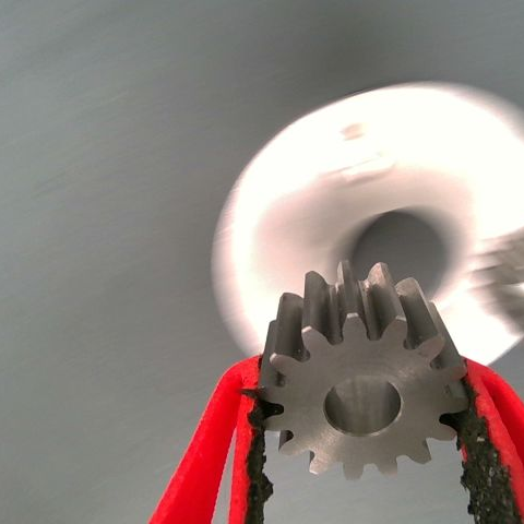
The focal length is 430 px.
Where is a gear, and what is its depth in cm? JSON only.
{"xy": [365, 370], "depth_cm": 8.0}
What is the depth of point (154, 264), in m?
0.17
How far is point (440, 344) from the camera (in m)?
0.08
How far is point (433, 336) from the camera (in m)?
0.08
